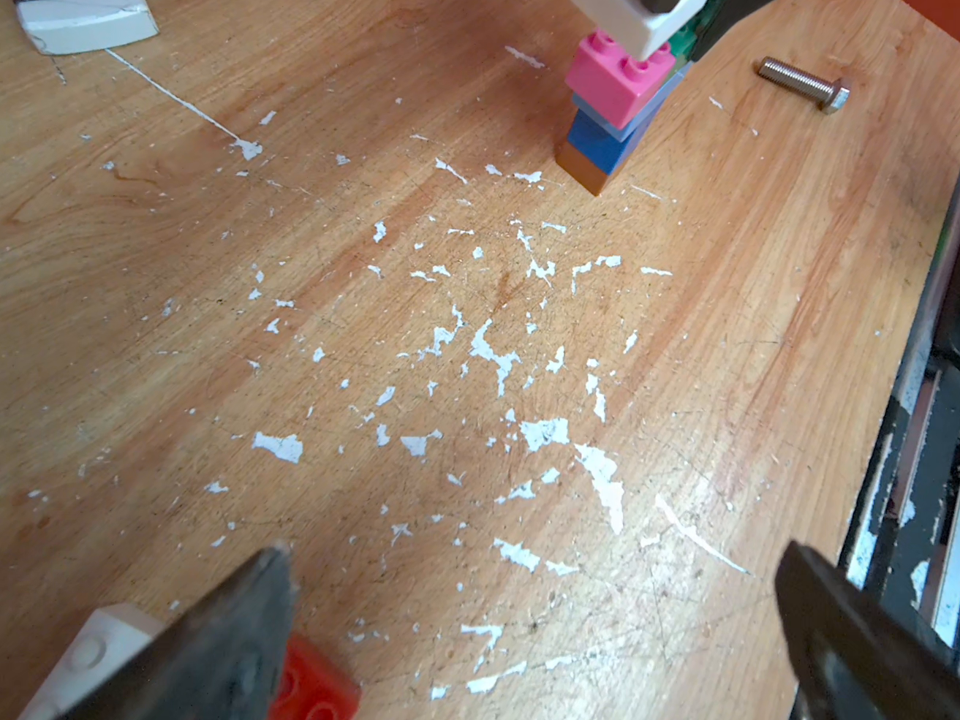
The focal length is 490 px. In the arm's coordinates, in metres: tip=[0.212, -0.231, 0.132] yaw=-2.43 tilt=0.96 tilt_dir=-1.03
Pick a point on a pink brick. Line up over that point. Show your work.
Pink brick: at (617, 77)
Going straight down, the gripper lands at: (460, 565)
Error right in the picture ~ 0.046 m
Error up in the picture ~ 0.173 m
Picture right, in the arm's axes = (cos(yaw), sin(yaw)) = (cos(-2.43), sin(-2.43)) = (-0.757, -0.653)
Picture up, in the arm's axes = (-sin(yaw), cos(yaw)) = (0.653, -0.757)
Move = error right * picture right + error up * picture up = 0.046 * (-0.757, -0.653) + 0.173 * (0.653, -0.757) = (0.078, -0.161) m
Target = tip + move = (0.212, -0.231) + (0.078, -0.161) = (0.290, -0.392) m
Length of the move = sqrt(0.078**2 + (-0.161)**2) = 0.179 m
Lined up to begin with (within 0.02 m)? 0.179 >= 0.02, so no
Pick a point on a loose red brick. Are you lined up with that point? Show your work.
Loose red brick: at (314, 699)
Going straight down, the gripper lands at: (460, 565)
Error right in the picture ~ -0.046 m
Error up in the picture ~ -0.034 m
Picture right, in the arm's axes = (cos(yaw), sin(yaw)) = (cos(-2.43), sin(-2.43)) = (-0.757, -0.653)
Picture up, in the arm's axes = (-sin(yaw), cos(yaw)) = (0.653, -0.757)
Move = error right * picture right + error up * picture up = -0.046 * (-0.757, -0.653) + (-0.034) * (0.653, -0.757) = (0.013, 0.056) m
Target = tip + move = (0.212, -0.231) + (0.013, 0.056) = (0.225, -0.175) m
Length of the move = sqrt(0.013**2 + 0.056**2) = 0.057 m
Lined up (within 0.02 m)? 0.057 >= 0.02, so no
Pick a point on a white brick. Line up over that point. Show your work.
White brick: at (80, 658)
Going straight down, the gripper lands at: (460, 565)
Error right in the picture ~ -0.114 m
Error up in the picture ~ -0.022 m
Picture right, in the arm's axes = (cos(yaw), sin(yaw)) = (cos(-2.43), sin(-2.43)) = (-0.757, -0.653)
Picture up, in the arm's axes = (-sin(yaw), cos(yaw)) = (0.653, -0.757)
Move = error right * picture right + error up * picture up = -0.114 * (-0.757, -0.653) + (-0.022) * (0.653, -0.757) = (0.072, 0.091) m
Target = tip + move = (0.212, -0.231) + (0.072, 0.091) = (0.284, -0.140) m
Length of the move = sqrt(0.072**2 + 0.091**2) = 0.116 m
Lined up to begin with (within 0.02 m)? 0.116 >= 0.02, so no
